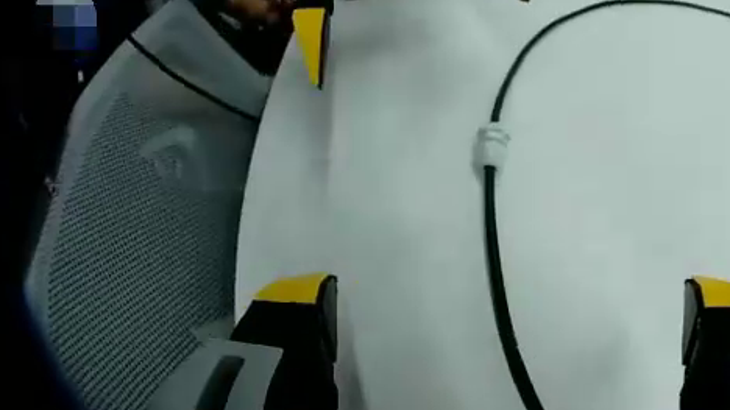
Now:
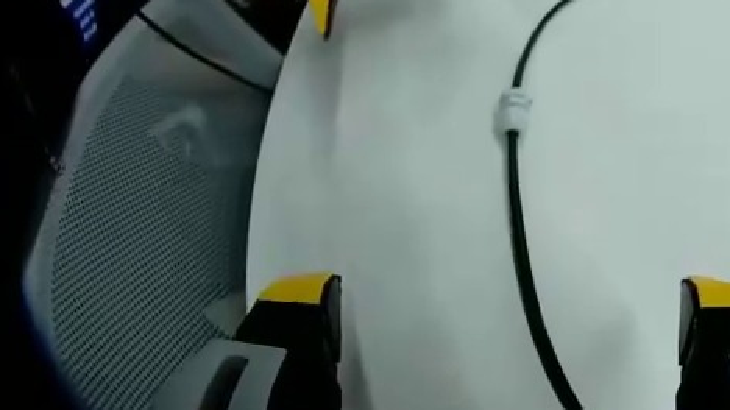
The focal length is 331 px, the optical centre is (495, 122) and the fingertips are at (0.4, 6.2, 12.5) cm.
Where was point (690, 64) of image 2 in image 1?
[674, 89]
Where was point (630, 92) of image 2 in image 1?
[613, 120]
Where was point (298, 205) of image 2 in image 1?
[288, 229]
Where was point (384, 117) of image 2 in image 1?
[369, 148]
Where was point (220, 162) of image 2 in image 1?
[209, 186]
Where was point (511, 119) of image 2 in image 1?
[489, 154]
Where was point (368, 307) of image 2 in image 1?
[364, 319]
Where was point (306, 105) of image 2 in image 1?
[293, 133]
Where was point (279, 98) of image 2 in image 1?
[266, 127]
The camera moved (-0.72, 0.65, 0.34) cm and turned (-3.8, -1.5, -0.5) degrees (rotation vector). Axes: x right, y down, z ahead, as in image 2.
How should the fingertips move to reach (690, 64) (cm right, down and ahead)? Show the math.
Same point in image 1: (674, 89)
Lens distortion: too large to triangulate
Depth ≈ 26.1 cm
Right of the camera ≈ 17.7 cm
Down from the camera ≈ -5.3 cm
From the fingertips = (right, down, depth) − fingertips = (17.7, -5.3, 26.1) − (0.4, 6.2, 12.5) = (17.3, -11.5, 13.6) cm
Is that point where the fingertips would close? no
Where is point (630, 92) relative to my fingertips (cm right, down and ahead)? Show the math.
Same point in image 1: (613, 120)
Lens distortion: small
With the camera's turn undone = (613, 120) rotated by (3.8, 1.5, 0.5) degrees = (623, 99)
Disparity in x = 623 − 630 = -7 px, too small to triangulate
Depth ≈ 24.0 cm
Right of the camera ≈ 10.4 cm
Down from the camera ≈ -2.3 cm
From the fingertips = (right, down, depth) − fingertips = (10.4, -2.3, 24.0) − (0.4, 6.2, 12.5) = (10.0, -8.5, 11.5) cm
Is that point where the fingertips would close? no
